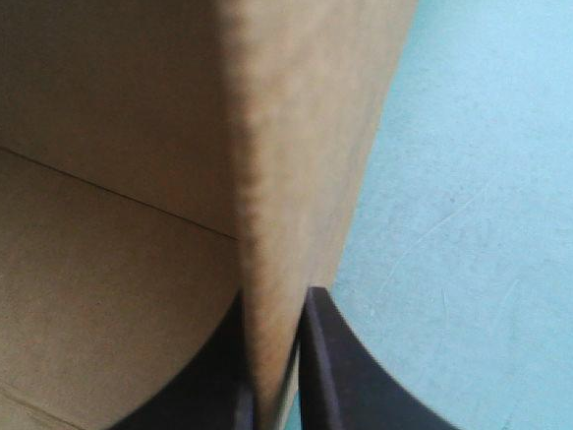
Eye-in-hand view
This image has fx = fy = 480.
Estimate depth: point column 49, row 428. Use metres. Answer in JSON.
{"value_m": 0.199}

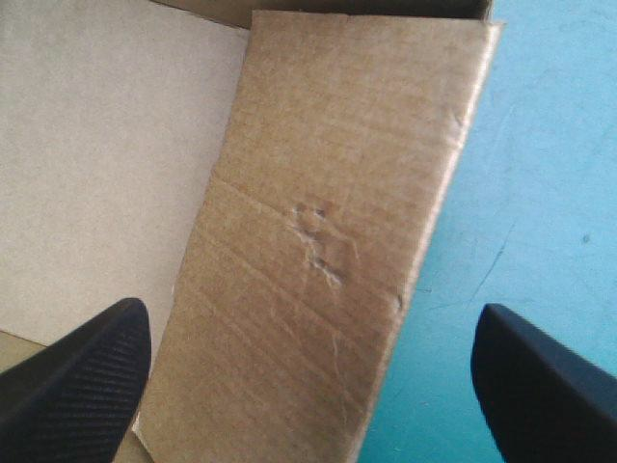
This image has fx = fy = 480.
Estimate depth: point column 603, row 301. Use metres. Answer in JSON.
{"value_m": 0.216}

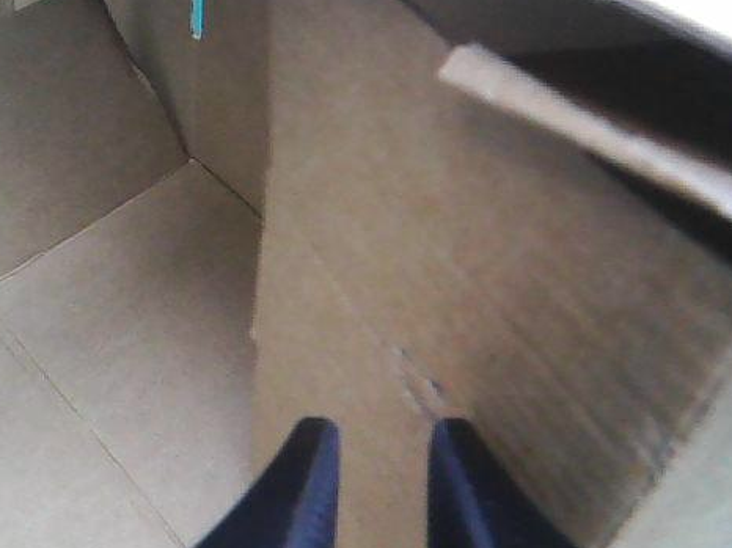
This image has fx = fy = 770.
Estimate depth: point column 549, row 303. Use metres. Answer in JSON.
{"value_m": 0.095}

